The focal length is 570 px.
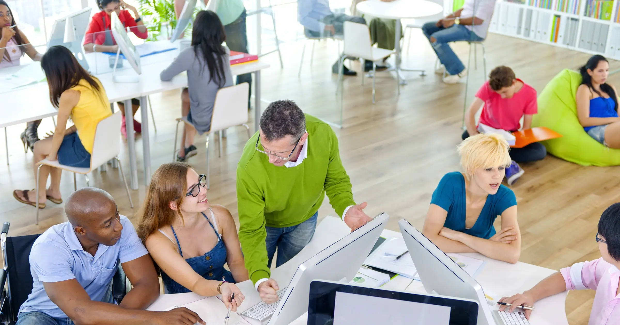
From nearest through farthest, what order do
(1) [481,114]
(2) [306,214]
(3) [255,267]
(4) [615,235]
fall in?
(4) [615,235]
(3) [255,267]
(2) [306,214]
(1) [481,114]

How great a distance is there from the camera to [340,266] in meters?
1.94

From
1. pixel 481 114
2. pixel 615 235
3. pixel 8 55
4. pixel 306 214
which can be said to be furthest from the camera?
pixel 481 114

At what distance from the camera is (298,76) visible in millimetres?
6176

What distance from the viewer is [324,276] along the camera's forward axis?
186 cm

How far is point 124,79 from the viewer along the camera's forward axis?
15.3 ft

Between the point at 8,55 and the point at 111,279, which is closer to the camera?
the point at 111,279

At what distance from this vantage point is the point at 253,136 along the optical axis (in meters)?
2.49

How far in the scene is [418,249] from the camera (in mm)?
1950

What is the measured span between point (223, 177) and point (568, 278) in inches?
120

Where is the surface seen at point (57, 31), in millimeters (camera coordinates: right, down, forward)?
(-1961, -1021, 4445)

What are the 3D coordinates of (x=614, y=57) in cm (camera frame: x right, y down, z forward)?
(304, -105, 572)

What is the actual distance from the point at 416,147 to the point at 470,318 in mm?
3803

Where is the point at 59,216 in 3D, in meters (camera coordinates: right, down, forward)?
(-1.82, 0.39, 4.16)

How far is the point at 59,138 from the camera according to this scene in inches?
157

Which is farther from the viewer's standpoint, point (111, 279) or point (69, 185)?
point (69, 185)

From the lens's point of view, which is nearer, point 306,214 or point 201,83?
point 306,214

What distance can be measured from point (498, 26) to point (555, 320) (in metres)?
3.92

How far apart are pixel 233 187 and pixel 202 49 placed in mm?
1122

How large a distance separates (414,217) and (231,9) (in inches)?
108

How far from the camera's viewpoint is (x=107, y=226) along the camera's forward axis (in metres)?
2.24

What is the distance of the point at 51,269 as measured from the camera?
218 centimetres

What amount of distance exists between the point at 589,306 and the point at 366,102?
144 inches
